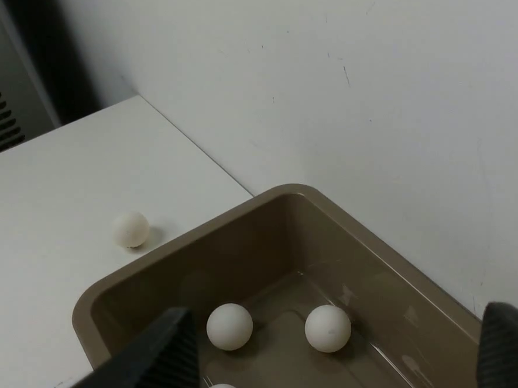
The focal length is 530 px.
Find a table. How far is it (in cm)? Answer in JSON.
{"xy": [35, 245], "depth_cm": 59.6}
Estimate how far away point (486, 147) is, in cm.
31.5
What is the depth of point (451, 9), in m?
0.294
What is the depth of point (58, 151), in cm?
72.6
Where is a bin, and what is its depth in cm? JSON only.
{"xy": [277, 303], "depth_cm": 51.9}
